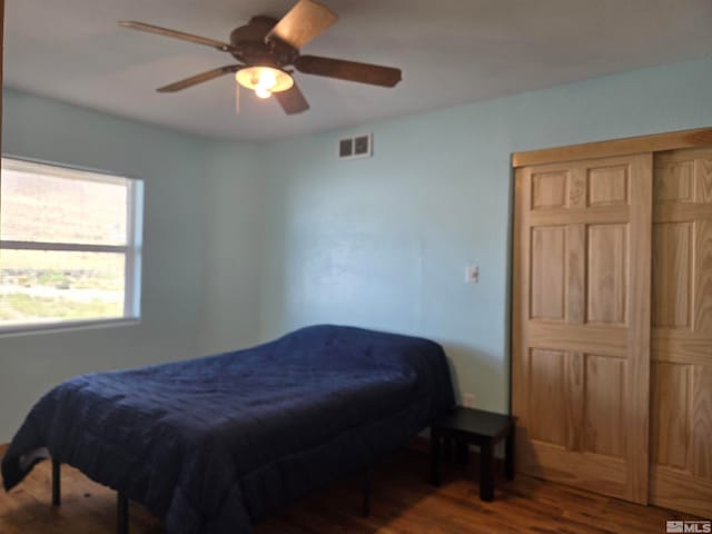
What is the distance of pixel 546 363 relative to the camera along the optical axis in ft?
10.0

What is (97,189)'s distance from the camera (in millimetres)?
3754

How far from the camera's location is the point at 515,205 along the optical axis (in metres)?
3.18

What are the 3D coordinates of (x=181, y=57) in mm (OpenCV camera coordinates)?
(-946, -1139, 2623)

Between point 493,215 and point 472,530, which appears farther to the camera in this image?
point 493,215

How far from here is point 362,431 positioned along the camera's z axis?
8.30ft

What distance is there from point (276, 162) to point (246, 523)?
10.4 feet

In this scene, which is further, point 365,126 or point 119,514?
point 365,126

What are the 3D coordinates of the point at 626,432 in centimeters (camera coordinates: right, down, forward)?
(156, 95, 278)

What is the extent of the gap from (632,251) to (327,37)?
206cm

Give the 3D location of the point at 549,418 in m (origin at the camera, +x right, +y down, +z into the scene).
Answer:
(1.21, 0.95, 3.04)

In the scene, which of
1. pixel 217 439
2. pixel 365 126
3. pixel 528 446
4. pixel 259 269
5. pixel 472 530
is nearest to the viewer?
pixel 217 439

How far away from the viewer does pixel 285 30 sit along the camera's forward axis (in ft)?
6.23

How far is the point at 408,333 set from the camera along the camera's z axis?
3537mm

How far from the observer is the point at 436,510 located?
263 cm

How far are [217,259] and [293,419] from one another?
253cm

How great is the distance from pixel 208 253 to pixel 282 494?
9.09 ft

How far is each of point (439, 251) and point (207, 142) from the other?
93.3 inches

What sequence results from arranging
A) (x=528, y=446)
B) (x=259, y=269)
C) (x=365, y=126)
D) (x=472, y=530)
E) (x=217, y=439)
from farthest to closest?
(x=259, y=269) > (x=365, y=126) > (x=528, y=446) > (x=472, y=530) > (x=217, y=439)

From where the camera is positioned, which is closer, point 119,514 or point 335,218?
point 119,514

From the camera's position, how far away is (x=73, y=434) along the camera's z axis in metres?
2.33

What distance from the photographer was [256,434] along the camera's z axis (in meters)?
2.04

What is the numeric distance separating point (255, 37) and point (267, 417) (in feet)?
5.49
